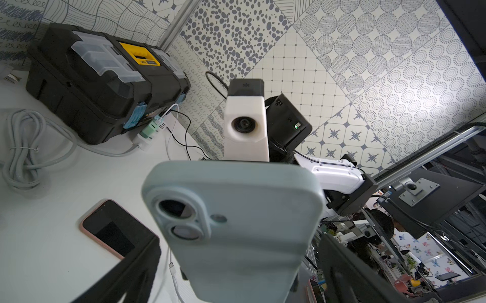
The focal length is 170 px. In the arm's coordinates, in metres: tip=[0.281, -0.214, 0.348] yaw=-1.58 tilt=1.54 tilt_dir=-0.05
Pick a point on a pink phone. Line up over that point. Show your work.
Pink phone: at (108, 225)
Going straight down, the gripper lands at: (193, 274)
Error right in the picture: about -0.041 m
Error up in the picture: about 0.172 m
Picture right, in the arm's axes = (cos(yaw), sin(yaw)) = (cos(-1.58), sin(-1.58)) = (-0.009, -1.000)
Picture up, in the arm's axes = (-sin(yaw), cos(yaw)) = (1.000, -0.009)
Move = error right * picture right + error up * picture up = -0.041 * (-0.009, -1.000) + 0.172 * (1.000, -0.009) = (0.172, 0.039) m
Target = tip + move = (0.281, -0.214) + (0.172, 0.039) = (0.453, -0.175) m
Distance to move = sqrt(0.172^2 + 0.039^2) = 0.176 m
Lined up already (within 0.02 m)? 0.176 >= 0.02, so no
